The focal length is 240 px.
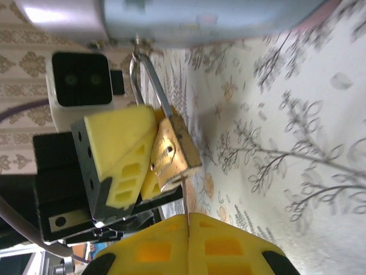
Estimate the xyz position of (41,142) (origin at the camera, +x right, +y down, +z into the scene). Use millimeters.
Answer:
(-91, 3, 152)

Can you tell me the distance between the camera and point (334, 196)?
65 mm

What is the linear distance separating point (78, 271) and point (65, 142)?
3.395ft

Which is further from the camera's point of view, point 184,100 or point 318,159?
point 184,100

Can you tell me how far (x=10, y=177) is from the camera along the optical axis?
205 millimetres

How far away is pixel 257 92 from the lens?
0.099 metres

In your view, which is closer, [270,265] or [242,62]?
[270,265]

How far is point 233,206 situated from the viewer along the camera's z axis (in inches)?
5.06

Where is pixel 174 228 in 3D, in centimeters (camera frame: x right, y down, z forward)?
(-0.3, 3.0, 7.8)

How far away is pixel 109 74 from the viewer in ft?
0.614

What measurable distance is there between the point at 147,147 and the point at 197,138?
0.078m

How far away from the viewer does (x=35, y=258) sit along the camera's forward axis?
0.936 m

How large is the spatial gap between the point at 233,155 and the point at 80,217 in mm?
107

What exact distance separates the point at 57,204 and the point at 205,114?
0.369 ft

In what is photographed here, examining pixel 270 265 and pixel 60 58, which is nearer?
pixel 270 265

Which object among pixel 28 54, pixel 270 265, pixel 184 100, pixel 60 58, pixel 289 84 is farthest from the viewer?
pixel 28 54

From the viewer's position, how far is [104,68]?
18.5cm

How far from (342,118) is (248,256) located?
0.143ft

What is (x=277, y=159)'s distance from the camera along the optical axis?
0.089m

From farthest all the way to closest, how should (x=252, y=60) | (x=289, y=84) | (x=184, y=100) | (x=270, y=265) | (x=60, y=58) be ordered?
(x=184, y=100) → (x=60, y=58) → (x=252, y=60) → (x=289, y=84) → (x=270, y=265)

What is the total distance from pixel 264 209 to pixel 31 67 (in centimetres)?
75.6

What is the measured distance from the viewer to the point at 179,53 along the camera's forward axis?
22.1 cm

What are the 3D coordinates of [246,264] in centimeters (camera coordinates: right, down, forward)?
(1.6, 3.2, 5.9)
